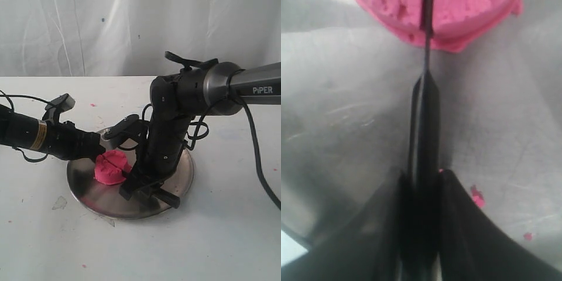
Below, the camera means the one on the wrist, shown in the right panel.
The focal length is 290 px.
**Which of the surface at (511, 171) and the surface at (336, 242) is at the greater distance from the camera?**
The surface at (511, 171).

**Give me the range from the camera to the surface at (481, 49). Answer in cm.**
11.6 cm.

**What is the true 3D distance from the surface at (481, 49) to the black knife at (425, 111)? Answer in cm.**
3.4 cm.

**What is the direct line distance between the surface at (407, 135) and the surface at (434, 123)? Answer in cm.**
1.6 cm.

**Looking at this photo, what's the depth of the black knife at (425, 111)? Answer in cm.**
11.3 cm.

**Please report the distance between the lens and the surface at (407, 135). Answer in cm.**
12.6 cm.

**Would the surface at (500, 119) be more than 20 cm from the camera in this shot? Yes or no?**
No.

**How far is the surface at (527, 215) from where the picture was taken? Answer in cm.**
13.2 cm.

